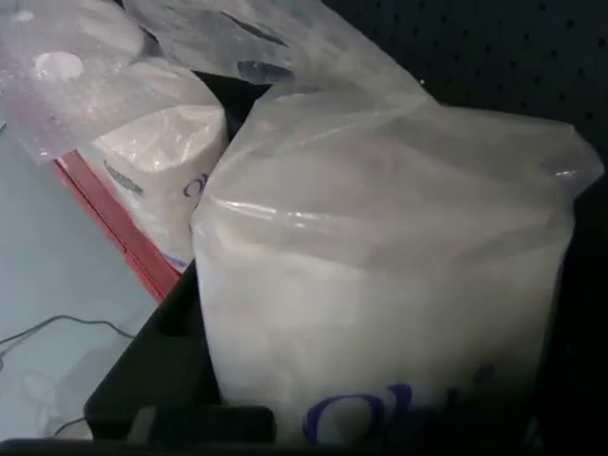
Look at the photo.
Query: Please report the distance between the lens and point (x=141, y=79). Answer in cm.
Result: 23.7 cm
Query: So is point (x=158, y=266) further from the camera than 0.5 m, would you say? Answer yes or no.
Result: No
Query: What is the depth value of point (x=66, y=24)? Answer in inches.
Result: 10.1 in
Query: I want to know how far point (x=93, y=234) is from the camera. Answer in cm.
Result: 145.4 cm
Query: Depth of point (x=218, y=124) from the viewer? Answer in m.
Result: 0.228 m
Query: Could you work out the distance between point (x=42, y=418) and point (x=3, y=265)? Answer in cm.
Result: 48.2 cm
